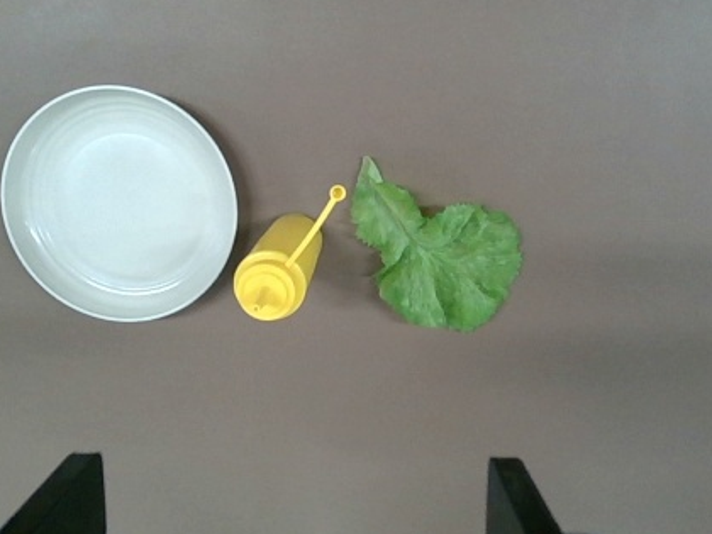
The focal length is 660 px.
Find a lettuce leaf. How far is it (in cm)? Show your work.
Position in the image: (451, 265)
Edges: (354, 224), (509, 289)
Apparent size = sqrt((509 - 354)**2 + (289 - 224)**2) = 168 px
Actual size ~ 14.2 cm
Distance from the camera = focal length * actual size / apparent size = 660 * 14.2 / 168 = 55.8 cm
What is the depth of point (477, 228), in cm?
54.1
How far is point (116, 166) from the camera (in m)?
0.55
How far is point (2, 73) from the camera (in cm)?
54.2
